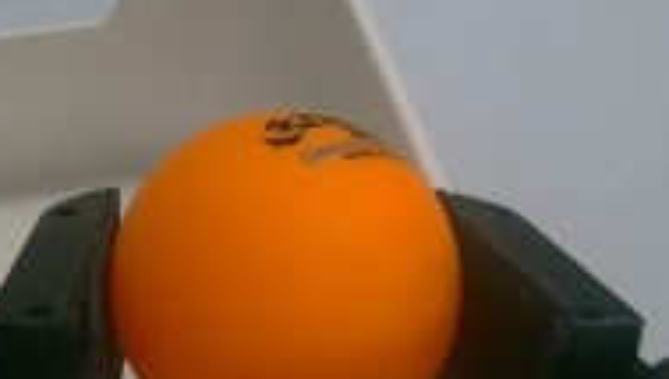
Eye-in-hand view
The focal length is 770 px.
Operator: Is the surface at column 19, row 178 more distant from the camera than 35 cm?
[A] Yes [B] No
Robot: B
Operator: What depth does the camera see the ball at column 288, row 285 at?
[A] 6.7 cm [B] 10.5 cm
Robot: A
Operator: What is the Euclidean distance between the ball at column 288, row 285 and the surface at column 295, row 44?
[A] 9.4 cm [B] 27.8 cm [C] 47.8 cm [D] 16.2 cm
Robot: A
